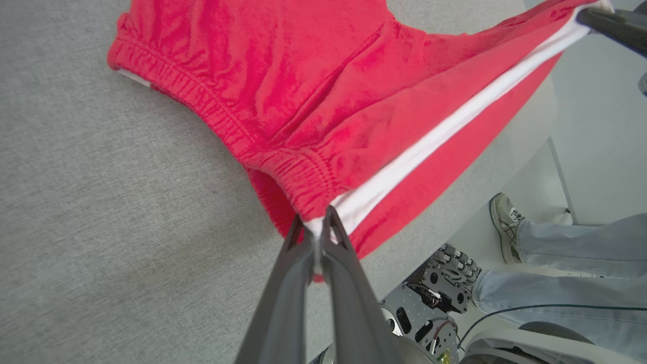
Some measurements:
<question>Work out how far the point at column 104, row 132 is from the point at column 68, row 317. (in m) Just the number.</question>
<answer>0.105</answer>
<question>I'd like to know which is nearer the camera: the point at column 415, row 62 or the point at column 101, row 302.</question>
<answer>point at column 101, row 302</answer>
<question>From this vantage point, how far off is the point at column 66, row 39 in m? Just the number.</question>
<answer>0.140</answer>
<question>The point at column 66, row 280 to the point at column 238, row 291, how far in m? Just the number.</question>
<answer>0.095</answer>
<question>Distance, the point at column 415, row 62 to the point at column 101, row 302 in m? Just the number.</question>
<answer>0.294</answer>
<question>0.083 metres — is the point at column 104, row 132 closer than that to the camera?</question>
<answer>no</answer>
